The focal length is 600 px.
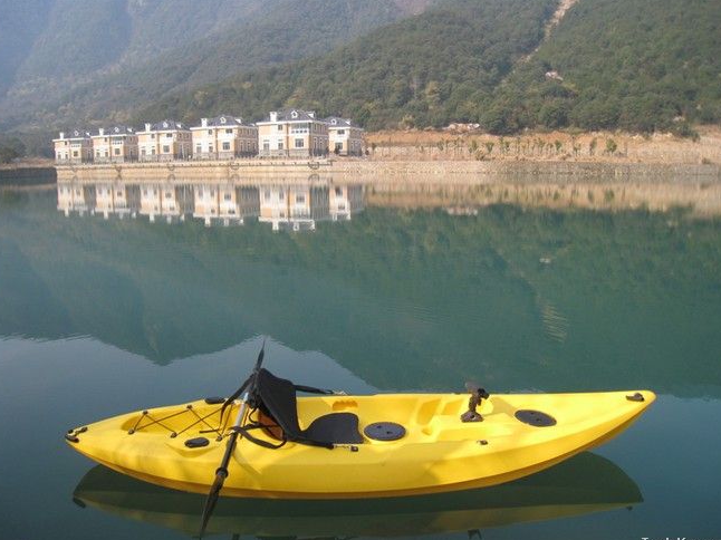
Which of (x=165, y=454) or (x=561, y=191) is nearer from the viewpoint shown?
(x=165, y=454)

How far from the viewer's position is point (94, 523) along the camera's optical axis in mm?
5327

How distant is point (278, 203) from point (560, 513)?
2860 centimetres

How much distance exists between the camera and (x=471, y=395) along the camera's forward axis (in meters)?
5.64

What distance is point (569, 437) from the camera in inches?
198

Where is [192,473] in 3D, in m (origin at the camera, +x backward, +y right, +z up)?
(-4.94, -1.38, -1.67)

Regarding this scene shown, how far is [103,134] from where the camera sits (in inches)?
2927

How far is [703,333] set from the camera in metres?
10.8

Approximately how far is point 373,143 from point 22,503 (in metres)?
66.4

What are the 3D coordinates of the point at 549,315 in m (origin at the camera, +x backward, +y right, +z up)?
(-11.84, 3.71, -0.89)

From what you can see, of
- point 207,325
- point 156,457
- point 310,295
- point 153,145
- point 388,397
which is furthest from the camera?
point 153,145

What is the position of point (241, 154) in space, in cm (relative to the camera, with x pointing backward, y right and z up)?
(-6661, -1312, 1275)

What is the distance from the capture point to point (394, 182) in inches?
1926

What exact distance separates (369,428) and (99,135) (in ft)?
257

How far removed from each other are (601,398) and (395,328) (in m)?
5.67

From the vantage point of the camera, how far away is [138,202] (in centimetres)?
3472

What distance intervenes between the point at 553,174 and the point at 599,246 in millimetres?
37201

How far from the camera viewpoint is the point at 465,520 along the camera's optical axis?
17.2ft

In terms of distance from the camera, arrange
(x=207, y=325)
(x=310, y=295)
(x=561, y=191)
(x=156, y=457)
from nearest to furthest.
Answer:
(x=156, y=457)
(x=207, y=325)
(x=310, y=295)
(x=561, y=191)

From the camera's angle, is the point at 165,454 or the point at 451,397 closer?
the point at 165,454

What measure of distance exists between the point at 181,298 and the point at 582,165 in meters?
48.6

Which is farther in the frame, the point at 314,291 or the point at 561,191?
the point at 561,191

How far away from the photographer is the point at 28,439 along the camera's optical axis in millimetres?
6783
